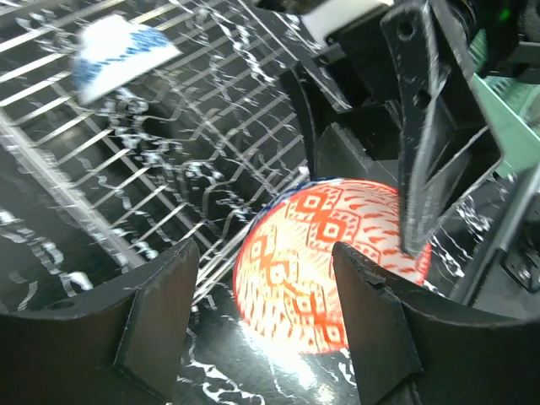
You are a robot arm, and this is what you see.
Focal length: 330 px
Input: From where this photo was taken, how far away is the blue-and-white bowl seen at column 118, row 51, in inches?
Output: Around 11.7 inches.
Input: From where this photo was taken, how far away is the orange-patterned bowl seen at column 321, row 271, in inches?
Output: Around 7.0 inches.
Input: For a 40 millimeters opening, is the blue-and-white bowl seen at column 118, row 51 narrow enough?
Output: no
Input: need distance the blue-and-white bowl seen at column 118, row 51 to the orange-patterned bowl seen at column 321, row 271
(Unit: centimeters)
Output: Best guess: 27.1 centimeters.
